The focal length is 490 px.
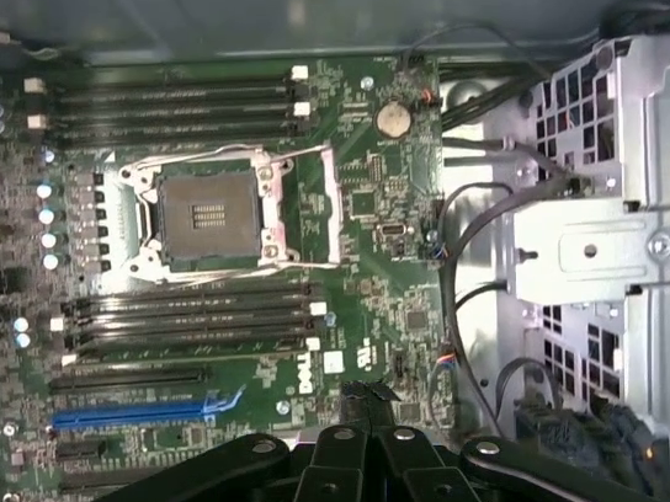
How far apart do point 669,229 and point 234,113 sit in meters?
0.235

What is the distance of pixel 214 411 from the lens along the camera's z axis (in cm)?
28.7

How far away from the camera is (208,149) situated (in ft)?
0.940

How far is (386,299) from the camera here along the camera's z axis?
0.300 metres

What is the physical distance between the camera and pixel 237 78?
0.930ft

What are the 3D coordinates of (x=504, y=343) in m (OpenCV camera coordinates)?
(0.113, 0.062, 0.321)

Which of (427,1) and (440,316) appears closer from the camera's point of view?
(427,1)

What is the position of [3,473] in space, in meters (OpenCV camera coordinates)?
(-0.202, 0.135, 0.296)

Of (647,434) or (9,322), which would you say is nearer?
(647,434)

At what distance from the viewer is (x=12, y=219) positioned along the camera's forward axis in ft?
0.937

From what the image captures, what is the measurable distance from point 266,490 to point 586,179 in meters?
0.228

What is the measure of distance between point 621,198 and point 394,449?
0.183 m

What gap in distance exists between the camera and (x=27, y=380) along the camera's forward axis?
0.959 ft

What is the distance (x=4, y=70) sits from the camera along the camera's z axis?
27.6cm

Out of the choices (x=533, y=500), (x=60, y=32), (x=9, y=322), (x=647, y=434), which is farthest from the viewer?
(x=9, y=322)

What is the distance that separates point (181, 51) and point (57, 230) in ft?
0.420

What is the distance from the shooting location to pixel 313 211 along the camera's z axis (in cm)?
29.3
